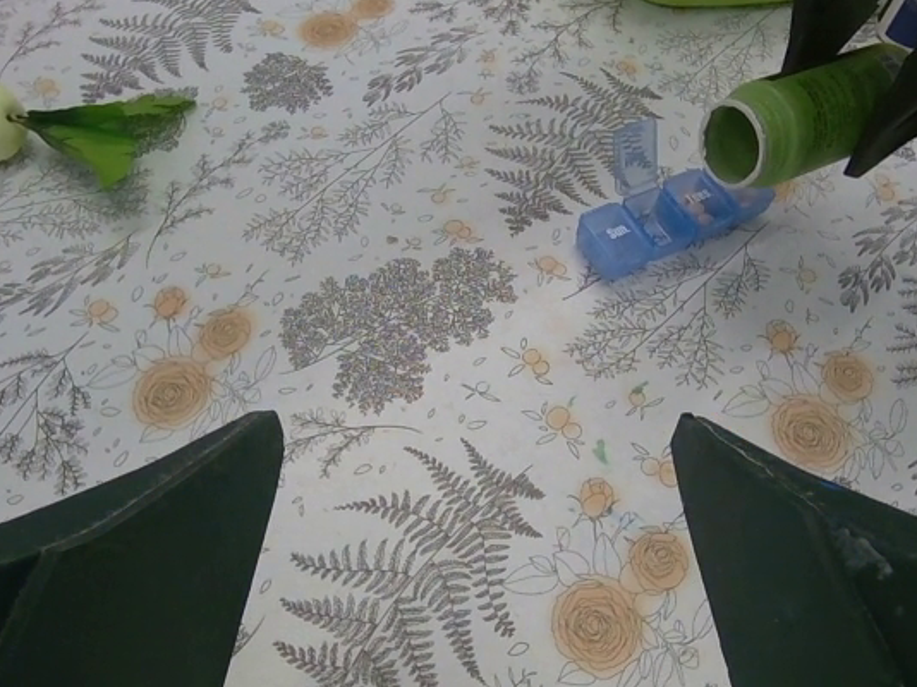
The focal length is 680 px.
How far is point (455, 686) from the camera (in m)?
0.282
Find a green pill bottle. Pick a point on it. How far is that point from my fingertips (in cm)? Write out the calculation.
Where the fingertips would meet: at (478, 431), depth ≈ 14.9 cm
Green pill bottle: at (778, 129), depth ≈ 29.2 cm
Forward = object depth − fingertip depth = 29.2 − 14.9 = 14.3 cm
Right of the fingertips ≈ 13.0 cm
Down from the fingertips ≈ -11.4 cm
Distance = √(forward² + right² + down²) = √(14.3² + 13.0² + (-11.4)²) = 22.4 cm
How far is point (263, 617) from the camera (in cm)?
29.4
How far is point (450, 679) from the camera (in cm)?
28.4
